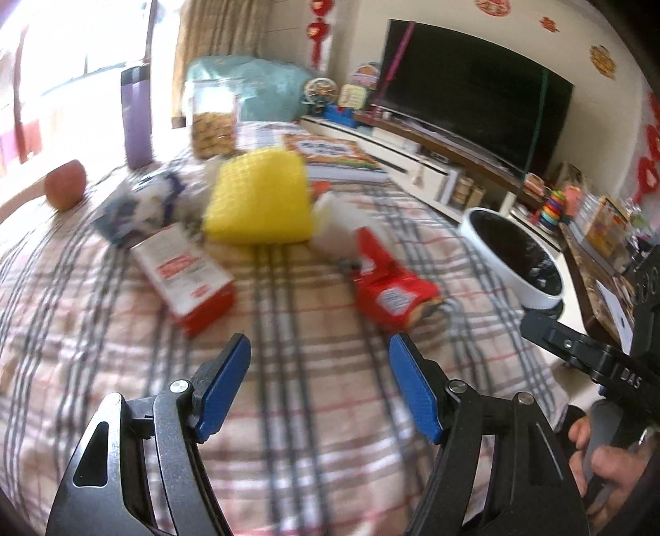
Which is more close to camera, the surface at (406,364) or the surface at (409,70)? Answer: surface at (406,364)
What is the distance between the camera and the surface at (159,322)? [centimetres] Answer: 16.5
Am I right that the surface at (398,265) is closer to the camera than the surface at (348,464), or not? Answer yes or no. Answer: No.
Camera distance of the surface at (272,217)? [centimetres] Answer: 18.3
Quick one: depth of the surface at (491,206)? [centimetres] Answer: 129.1
